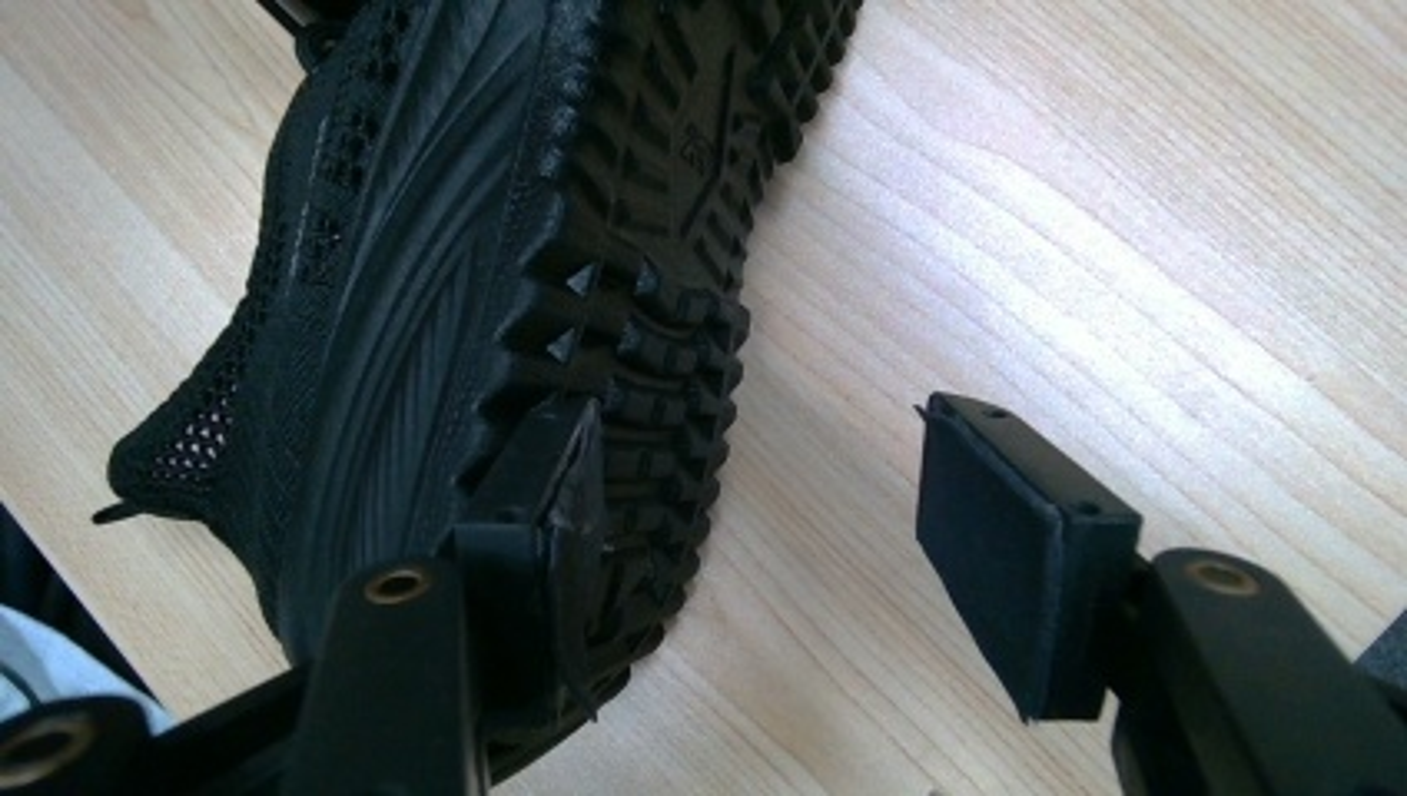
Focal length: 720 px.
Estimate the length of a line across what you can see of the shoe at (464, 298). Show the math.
Actual size ≈ 10.4 cm
Edge pixels: (260, 240), (738, 377)
Size in the image = sqrt((738 - 260)^2 + (377 - 240)^2) = 497 px
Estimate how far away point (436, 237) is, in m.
0.098
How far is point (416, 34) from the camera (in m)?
0.104
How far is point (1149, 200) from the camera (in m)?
0.167
